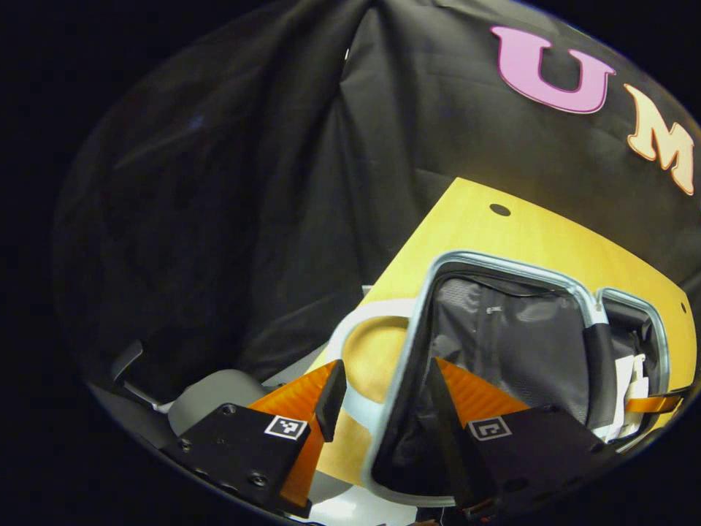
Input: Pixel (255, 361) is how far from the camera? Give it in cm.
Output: about 59.1 centimetres
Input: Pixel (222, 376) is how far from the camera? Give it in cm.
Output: about 32.8 centimetres
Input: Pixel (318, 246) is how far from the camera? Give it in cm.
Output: about 69.7 centimetres
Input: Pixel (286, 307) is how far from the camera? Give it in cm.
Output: about 67.0 centimetres
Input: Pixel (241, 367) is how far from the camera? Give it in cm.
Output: about 56.8 centimetres
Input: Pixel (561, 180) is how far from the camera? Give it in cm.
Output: about 37.8 centimetres
